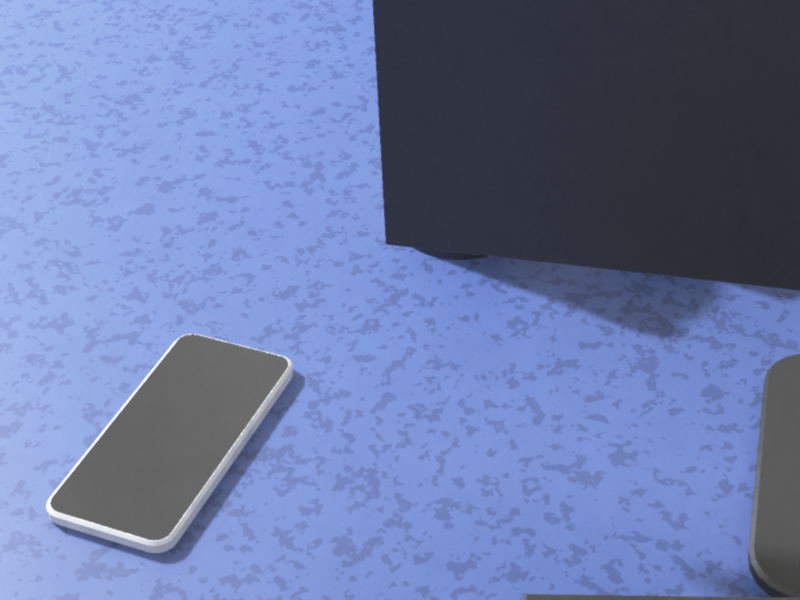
| viewer distance to the spot at x=734, y=286 | 35.8 inches |
| viewer distance to the phone at x=170, y=443 | 32.1 inches |
| viewer distance to the spot at x=219, y=381 | 33.5 inches |
| viewer distance to the spot at x=380, y=241 | 37.5 inches |
| viewer distance to the spot at x=544, y=275 | 36.3 inches |
| viewer distance to the spot at x=490, y=130 | 27.6 inches |
| camera depth of the spot at x=793, y=520 | 29.8 inches |
